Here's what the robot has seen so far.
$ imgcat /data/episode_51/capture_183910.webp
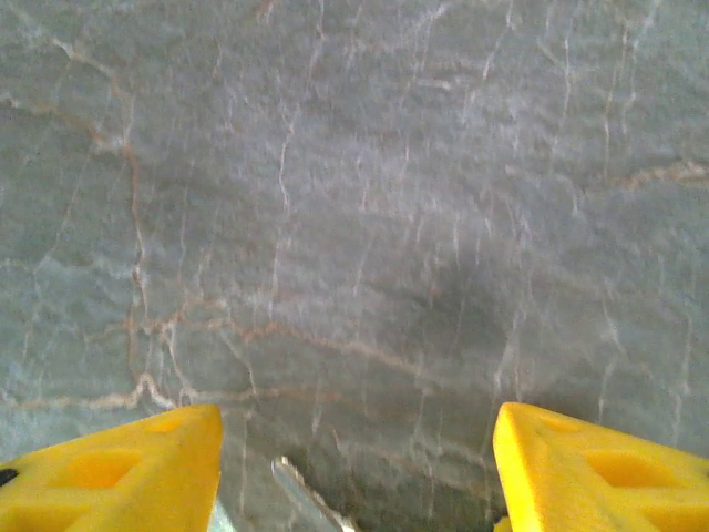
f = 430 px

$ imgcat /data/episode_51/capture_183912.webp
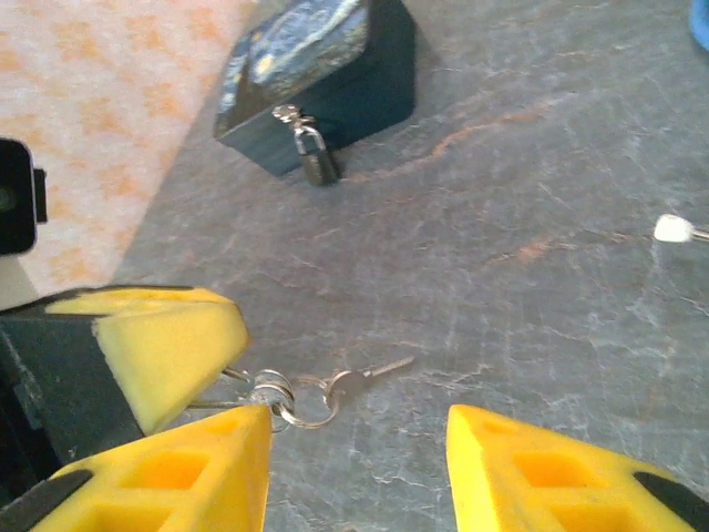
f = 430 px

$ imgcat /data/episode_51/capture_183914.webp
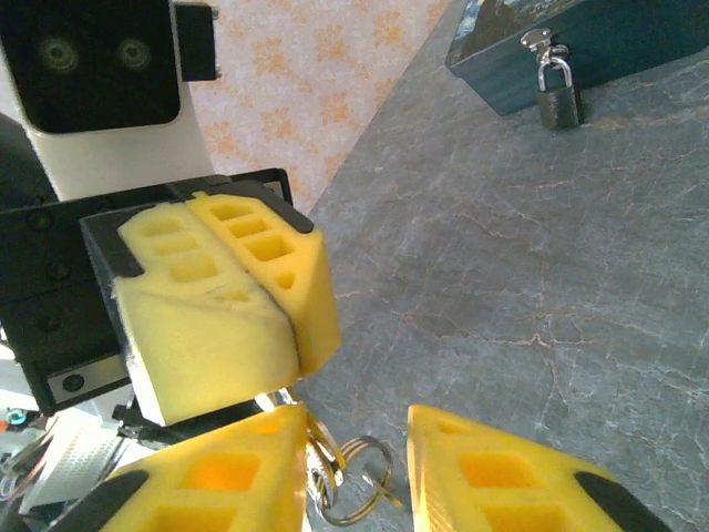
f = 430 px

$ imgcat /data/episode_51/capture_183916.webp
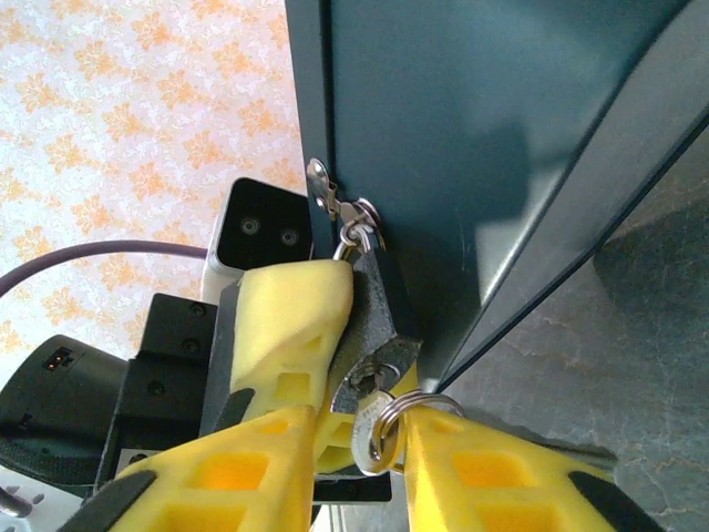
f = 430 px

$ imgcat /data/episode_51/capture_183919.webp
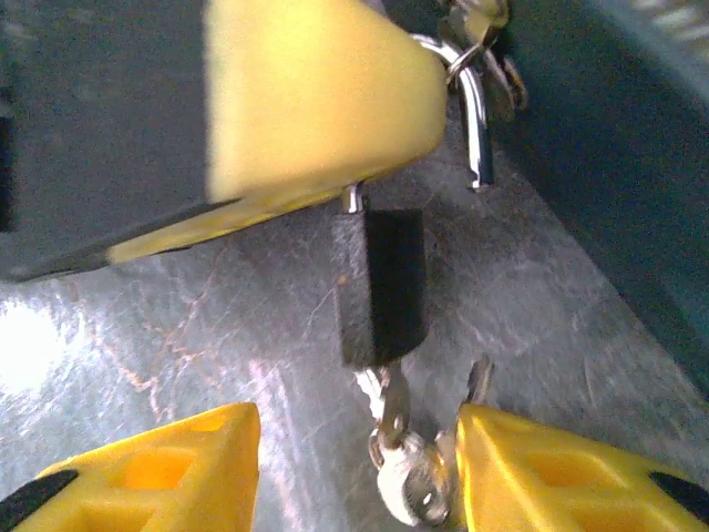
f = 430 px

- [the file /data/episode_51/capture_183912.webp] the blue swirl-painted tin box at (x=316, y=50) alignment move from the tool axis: Left 3 centimetres; up 7 centimetres.
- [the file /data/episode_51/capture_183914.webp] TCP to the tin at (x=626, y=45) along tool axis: 25 centimetres.
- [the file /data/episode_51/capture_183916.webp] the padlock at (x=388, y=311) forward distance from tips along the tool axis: 1 centimetre.
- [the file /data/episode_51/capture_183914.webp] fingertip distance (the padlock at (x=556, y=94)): 31 centimetres.
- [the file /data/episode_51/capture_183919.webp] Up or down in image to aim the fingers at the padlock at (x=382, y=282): Up.
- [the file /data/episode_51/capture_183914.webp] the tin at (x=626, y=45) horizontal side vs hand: Right.
